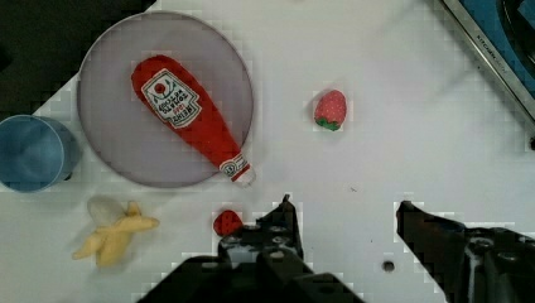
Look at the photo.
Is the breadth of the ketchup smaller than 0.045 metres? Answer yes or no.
no
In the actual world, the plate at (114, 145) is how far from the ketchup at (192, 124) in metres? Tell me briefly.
Around 0.126 metres, point to point.
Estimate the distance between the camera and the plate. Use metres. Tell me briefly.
The plate sits about 0.533 metres away.
